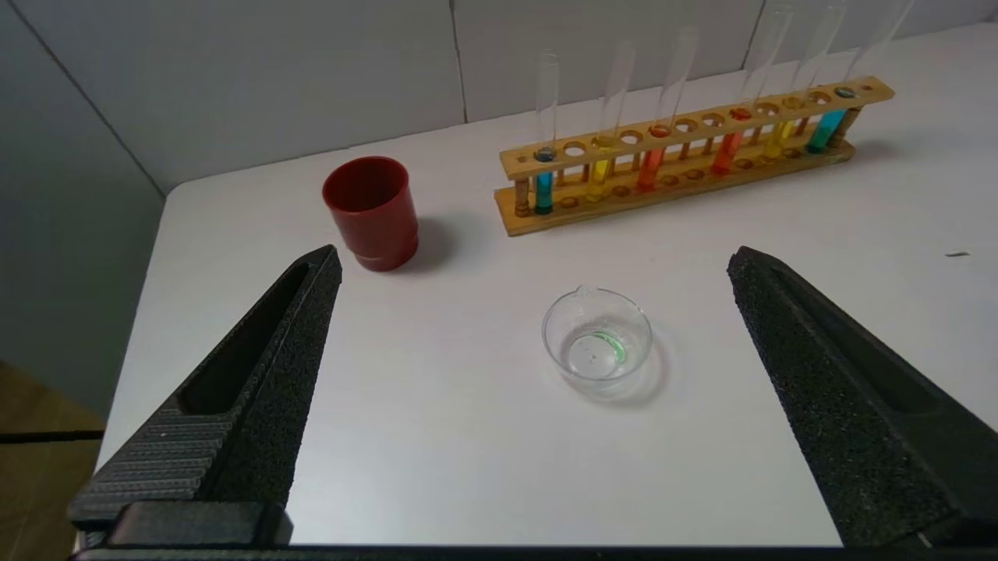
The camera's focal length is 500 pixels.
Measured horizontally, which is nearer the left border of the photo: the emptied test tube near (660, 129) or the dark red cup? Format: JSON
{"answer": "the dark red cup"}
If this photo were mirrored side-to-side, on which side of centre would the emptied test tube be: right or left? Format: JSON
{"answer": "left"}
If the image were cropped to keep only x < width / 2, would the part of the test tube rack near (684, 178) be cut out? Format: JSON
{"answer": "yes"}
